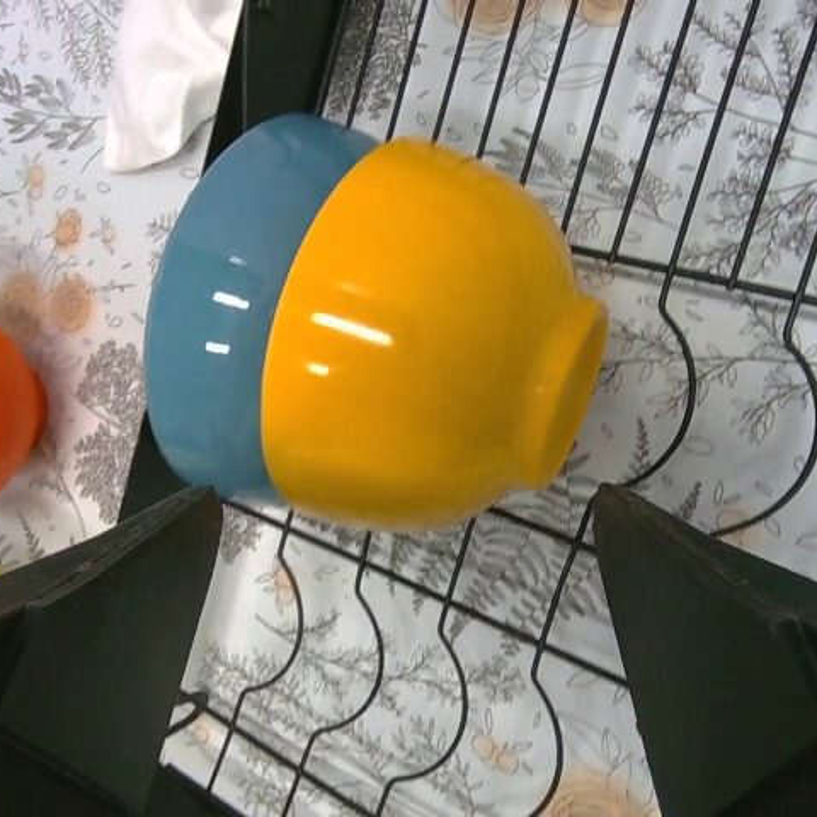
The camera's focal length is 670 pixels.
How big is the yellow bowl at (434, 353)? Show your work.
Real span ≈ 9.2 cm
Edges: (372, 527), (496, 174)
Span in the image = √((496 - 372)² + (527 - 174)²) = 374 px
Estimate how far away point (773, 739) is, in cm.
7.5
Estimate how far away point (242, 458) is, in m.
0.162
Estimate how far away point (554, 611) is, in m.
0.236
